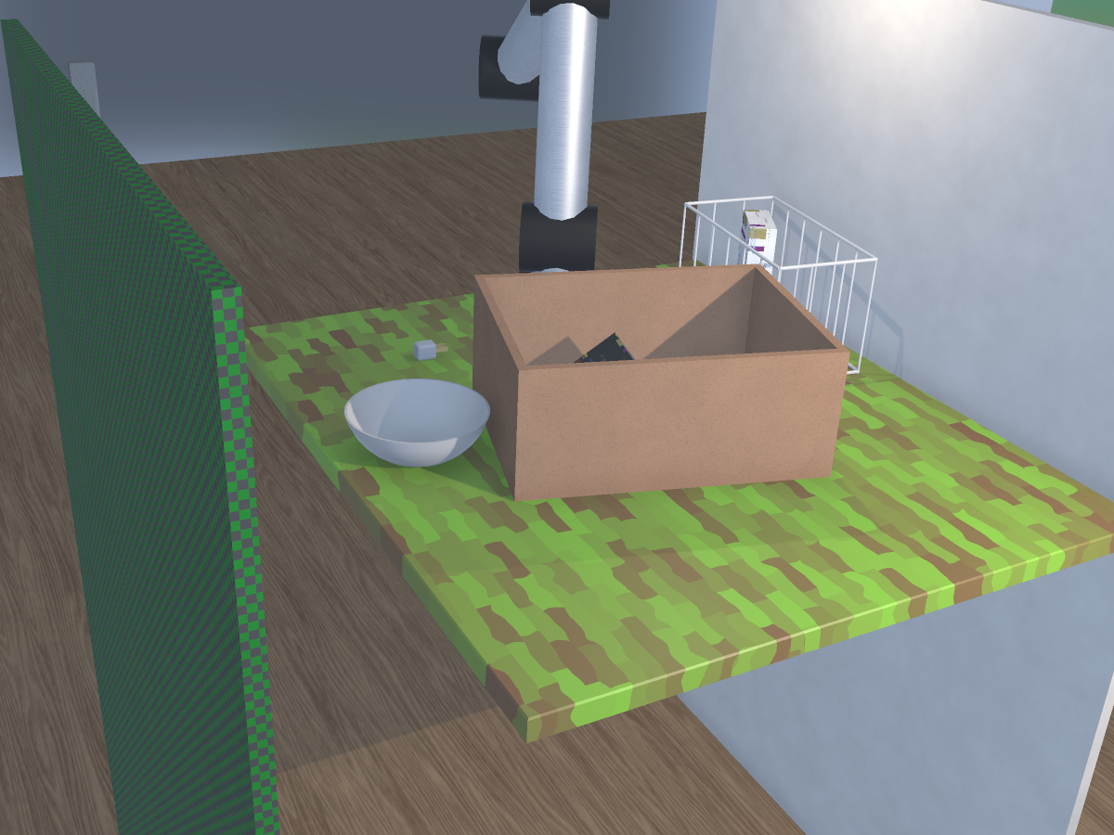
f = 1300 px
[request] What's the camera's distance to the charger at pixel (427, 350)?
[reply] 6.1 ft
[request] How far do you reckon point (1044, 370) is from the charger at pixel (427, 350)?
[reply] 2.7 ft
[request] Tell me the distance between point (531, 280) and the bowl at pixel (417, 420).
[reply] 0.8 ft
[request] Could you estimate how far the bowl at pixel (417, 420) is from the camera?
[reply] 5.5 ft
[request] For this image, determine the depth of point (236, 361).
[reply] 2.9 ft
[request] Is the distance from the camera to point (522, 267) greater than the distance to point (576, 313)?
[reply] Yes
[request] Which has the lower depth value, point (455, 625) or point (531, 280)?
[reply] Point (455, 625)
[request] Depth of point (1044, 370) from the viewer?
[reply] 5.4 ft
